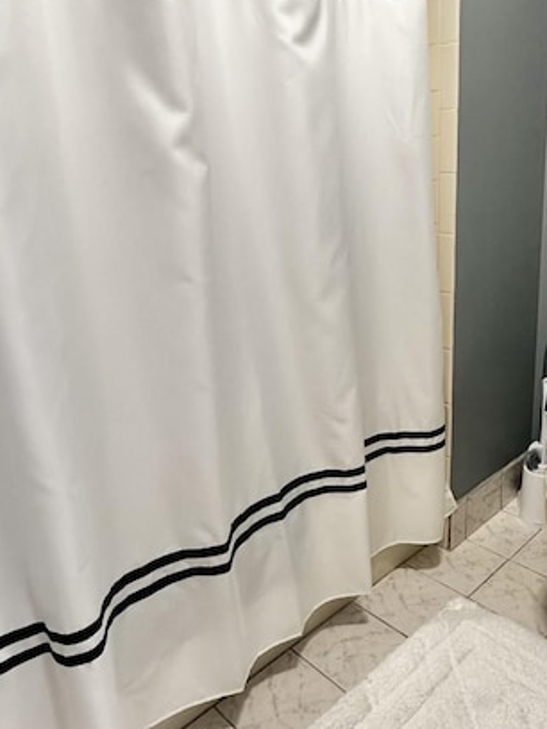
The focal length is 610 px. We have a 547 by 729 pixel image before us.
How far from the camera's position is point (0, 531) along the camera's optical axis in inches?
37.0

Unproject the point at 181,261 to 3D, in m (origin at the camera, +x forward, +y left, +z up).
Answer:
(0.96, 0.14, 0.17)

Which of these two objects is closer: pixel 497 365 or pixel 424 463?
pixel 424 463

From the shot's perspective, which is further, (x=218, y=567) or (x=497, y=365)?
(x=497, y=365)

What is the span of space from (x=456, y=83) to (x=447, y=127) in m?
0.10

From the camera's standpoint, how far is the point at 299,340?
1205 mm

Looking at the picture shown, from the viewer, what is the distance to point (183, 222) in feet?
3.08

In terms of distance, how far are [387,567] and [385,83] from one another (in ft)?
3.92

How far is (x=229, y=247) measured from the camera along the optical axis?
1060mm

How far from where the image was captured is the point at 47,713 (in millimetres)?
1054

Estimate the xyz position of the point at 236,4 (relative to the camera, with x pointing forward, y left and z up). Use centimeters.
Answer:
(97, 6, 61)

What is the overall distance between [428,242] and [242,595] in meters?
0.81

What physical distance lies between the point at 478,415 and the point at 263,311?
2.82 feet

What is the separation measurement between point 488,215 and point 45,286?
1.14 m

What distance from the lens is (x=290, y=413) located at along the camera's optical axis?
1.22 metres

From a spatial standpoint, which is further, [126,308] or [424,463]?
[424,463]

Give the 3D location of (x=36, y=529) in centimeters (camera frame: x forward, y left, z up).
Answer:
(92, 31, -21)

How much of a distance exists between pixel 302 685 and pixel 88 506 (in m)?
0.69

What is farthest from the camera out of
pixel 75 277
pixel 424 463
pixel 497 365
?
pixel 497 365

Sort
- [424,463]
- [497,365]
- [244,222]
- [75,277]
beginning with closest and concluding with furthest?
[75,277]
[244,222]
[424,463]
[497,365]

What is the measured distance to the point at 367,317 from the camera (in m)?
1.33

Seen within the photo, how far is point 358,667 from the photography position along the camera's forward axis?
4.57 ft

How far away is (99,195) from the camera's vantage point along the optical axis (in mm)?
896
